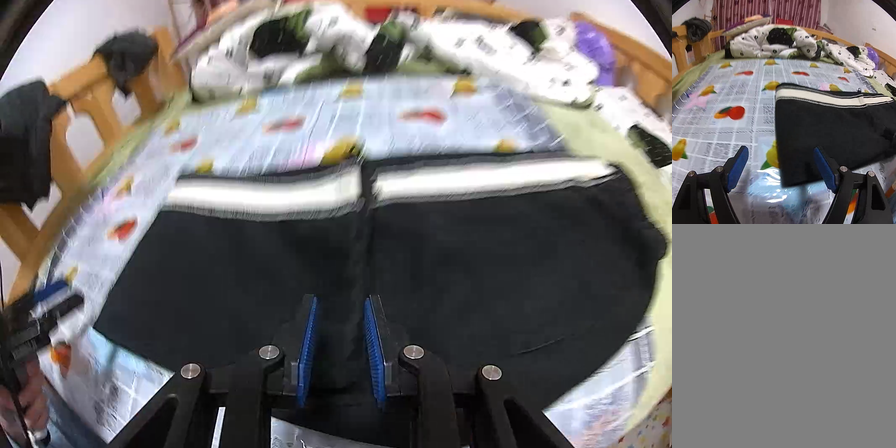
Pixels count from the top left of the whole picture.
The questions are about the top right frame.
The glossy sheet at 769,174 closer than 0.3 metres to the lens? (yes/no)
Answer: yes
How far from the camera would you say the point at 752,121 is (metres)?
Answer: 0.227 metres
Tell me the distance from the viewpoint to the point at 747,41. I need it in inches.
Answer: 21.1 inches
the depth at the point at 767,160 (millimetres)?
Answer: 163 millimetres
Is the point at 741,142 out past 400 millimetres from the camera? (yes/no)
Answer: no
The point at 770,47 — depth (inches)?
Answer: 22.2 inches
